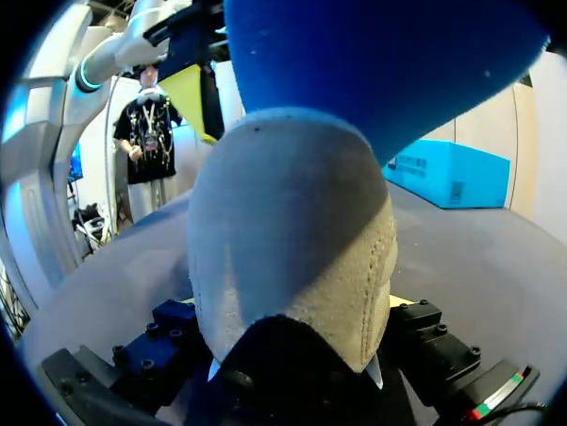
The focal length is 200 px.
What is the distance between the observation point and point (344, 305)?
1.98 inches

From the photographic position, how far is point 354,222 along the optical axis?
52mm

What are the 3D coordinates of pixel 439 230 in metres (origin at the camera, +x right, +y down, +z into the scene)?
(0.231, 0.025, 0.229)

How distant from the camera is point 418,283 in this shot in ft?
0.46

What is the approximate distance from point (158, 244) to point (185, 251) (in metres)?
0.06

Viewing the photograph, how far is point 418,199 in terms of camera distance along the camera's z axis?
375 mm

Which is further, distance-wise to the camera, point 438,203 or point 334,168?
point 438,203

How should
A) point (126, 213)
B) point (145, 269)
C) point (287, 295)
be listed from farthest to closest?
point (126, 213) > point (145, 269) > point (287, 295)

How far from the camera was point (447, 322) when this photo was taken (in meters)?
0.09

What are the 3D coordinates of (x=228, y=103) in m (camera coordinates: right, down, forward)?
(-0.565, -1.097, 1.729)

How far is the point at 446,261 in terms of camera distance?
0.16 m

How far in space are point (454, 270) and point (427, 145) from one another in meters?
0.32

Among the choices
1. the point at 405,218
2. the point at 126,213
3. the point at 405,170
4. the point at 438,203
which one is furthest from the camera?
the point at 126,213

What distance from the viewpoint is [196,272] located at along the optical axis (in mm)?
62

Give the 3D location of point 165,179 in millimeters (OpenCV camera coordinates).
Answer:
(-873, -247, 1268)

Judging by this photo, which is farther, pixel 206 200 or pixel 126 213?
pixel 126 213

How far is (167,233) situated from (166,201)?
1246mm

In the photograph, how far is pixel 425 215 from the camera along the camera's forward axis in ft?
0.94

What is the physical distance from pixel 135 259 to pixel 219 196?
0.24 m

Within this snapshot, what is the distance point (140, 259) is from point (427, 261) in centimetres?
35.0

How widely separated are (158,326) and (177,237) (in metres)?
0.23

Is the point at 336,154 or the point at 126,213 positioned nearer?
the point at 336,154

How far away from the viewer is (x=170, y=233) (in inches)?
11.00
